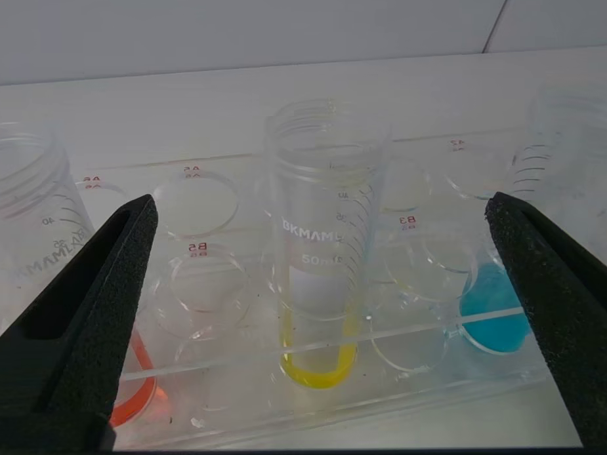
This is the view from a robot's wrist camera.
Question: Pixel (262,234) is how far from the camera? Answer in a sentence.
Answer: Measured from the camera, pixel (262,234) is 0.229 metres away.

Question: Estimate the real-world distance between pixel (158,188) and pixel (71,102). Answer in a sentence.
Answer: The actual distance between pixel (158,188) and pixel (71,102) is close to 0.106 metres.

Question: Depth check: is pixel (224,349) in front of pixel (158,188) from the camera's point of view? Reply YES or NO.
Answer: YES

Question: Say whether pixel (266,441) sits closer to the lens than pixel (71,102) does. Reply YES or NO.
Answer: YES

